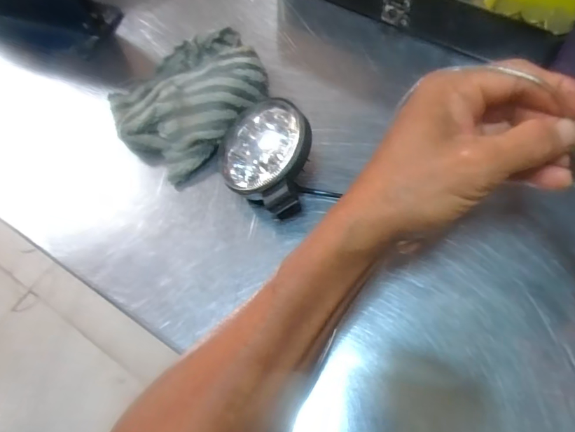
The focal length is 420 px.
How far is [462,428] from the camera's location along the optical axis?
0.262 meters

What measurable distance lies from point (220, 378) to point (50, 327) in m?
1.123

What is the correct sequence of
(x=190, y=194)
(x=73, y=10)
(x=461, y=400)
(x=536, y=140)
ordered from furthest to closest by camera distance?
1. (x=73, y=10)
2. (x=190, y=194)
3. (x=461, y=400)
4. (x=536, y=140)

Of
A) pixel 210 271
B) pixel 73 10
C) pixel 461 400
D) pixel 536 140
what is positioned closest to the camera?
pixel 536 140

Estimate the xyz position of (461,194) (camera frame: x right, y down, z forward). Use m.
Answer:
(0.085, -0.010, 0.199)

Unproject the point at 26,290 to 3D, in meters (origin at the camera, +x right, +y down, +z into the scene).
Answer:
(-0.691, 0.200, 1.162)

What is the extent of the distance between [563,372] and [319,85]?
30.6cm

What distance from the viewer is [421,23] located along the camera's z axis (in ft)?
1.278

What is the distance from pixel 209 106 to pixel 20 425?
1098 millimetres

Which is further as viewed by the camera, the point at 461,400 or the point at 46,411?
the point at 46,411

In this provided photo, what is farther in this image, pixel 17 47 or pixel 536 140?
pixel 17 47

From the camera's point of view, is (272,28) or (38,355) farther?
(38,355)

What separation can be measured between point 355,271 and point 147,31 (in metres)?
0.352

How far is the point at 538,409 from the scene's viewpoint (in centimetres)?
25.8

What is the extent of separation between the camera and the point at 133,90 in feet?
1.317

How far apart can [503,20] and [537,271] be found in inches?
8.24

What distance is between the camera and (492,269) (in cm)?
30.2

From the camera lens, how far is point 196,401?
22.5 cm

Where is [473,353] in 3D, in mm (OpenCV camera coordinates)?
(130, 96, 279)

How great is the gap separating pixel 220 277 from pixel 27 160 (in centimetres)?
72.0

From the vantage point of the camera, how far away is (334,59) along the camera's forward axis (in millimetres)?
411

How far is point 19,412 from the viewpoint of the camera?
106.6cm

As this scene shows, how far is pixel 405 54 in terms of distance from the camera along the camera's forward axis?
0.401 metres
